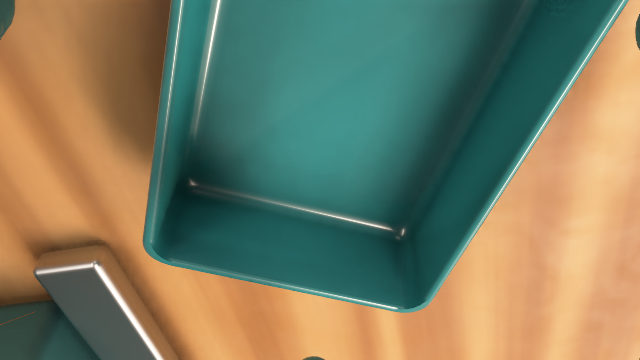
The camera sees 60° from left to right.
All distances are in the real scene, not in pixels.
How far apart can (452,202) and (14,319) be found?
0.721 feet

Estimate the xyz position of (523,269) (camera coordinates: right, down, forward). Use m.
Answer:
(0.097, 0.043, 0.263)

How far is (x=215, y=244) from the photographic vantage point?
210 millimetres

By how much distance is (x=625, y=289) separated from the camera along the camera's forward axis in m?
0.270

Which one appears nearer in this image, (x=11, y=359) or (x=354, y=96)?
(x=354, y=96)

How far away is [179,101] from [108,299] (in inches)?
5.24

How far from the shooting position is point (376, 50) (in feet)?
0.623

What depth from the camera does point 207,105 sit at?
205 millimetres

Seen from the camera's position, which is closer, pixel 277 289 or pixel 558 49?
pixel 558 49

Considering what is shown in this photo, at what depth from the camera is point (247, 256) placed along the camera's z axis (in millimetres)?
210

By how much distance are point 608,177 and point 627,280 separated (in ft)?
0.228

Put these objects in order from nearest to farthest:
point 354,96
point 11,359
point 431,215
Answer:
point 354,96 → point 431,215 → point 11,359

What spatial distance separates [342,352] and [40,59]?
0.211 meters

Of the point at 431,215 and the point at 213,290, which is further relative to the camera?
the point at 213,290

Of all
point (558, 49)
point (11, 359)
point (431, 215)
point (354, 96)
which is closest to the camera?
point (558, 49)

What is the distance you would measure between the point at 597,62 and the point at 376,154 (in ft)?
0.280

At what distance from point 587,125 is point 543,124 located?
0.214 feet

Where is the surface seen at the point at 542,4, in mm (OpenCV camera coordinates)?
(70, -55, 172)

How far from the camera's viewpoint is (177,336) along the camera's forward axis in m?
0.303

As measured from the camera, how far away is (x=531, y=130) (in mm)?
161

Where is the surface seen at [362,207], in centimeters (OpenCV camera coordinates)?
(1.8, 1.2, 23.5)

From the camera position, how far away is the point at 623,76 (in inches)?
7.79

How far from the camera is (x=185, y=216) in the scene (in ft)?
0.712
